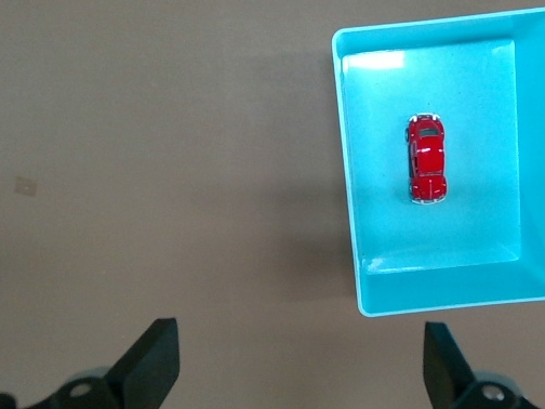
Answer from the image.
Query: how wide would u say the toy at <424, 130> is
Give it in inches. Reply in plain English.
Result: The toy at <424, 130> is roughly 1.7 in across.
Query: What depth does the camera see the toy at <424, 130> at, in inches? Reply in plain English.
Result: The toy at <424, 130> sits 20.2 in from the camera.
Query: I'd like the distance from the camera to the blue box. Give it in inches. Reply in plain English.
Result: The blue box sits 22.3 in from the camera.
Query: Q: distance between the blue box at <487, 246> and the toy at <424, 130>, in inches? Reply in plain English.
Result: The blue box at <487, 246> and the toy at <424, 130> sit about 7.3 in from each other.
